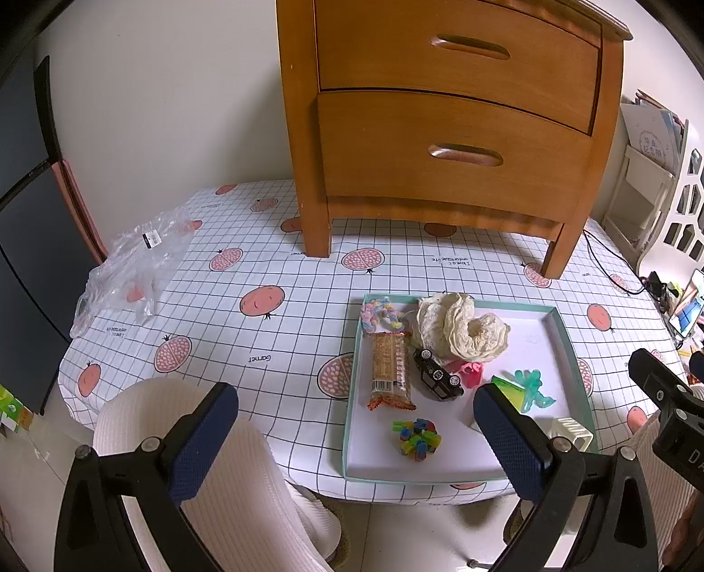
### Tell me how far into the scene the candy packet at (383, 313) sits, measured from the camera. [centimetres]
Around 35.3 cm.

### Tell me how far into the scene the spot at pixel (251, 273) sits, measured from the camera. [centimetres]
Around 43.6 cm.

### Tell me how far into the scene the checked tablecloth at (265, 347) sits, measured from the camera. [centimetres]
Around 33.2 cm.

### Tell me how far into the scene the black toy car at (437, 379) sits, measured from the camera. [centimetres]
Around 27.5 cm.

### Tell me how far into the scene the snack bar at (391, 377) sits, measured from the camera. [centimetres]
Around 28.5 cm.

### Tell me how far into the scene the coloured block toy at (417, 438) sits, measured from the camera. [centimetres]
Around 24.2 cm.

